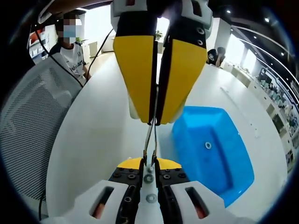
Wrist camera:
[INFO] measured distance the container at (186, 135) to the surface at (85, 43): 4.574 m
[INFO] the container at (186, 135) range from camera: 0.124 m
[INFO] viewer distance to the surface at (88, 145): 0.142 m
[INFO] distance from camera to the surface at (85, 43): 2.533 m
[INFO] the surface at (80, 132) observed depth: 0.157 m
[INFO] depth at the surface at (118, 82): 0.290 m
[INFO] the surface at (103, 118) z distance from camera: 0.188 m
